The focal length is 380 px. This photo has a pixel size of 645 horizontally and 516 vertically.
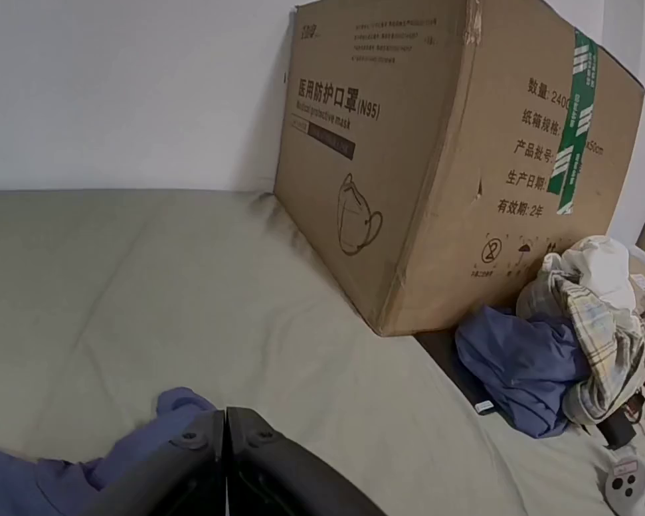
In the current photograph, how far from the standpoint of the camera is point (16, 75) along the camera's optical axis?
2.020 feet

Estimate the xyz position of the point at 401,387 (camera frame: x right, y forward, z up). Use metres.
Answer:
(0.102, 0.449, -0.157)

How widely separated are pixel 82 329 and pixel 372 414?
1.175ft

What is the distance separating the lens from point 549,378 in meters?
0.42

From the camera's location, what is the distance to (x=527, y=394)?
16.79 inches

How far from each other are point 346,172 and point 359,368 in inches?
13.06

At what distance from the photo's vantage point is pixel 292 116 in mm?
876

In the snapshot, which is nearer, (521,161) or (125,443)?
(125,443)

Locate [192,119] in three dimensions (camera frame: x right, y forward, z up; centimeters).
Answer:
(-31.2, 86.1, 34.8)

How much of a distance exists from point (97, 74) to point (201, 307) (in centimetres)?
65.5

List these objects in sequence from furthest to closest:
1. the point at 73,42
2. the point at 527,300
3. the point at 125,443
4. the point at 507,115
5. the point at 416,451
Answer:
the point at 73,42 → the point at 527,300 → the point at 507,115 → the point at 416,451 → the point at 125,443

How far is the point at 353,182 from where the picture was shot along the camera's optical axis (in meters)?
0.62

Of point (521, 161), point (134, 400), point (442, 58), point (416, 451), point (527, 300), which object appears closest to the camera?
point (134, 400)

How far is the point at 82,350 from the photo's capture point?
0.36 metres

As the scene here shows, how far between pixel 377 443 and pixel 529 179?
0.40 m

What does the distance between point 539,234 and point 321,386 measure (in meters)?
0.42

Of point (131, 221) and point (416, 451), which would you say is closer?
point (416, 451)

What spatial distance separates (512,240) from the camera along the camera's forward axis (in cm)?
54.1

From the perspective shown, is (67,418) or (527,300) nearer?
(67,418)

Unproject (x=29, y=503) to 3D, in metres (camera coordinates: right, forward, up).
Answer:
(-0.205, 0.183, -0.192)

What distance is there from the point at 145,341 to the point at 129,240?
285mm

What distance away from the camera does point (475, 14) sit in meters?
0.35

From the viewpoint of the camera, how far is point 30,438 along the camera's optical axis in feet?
0.80
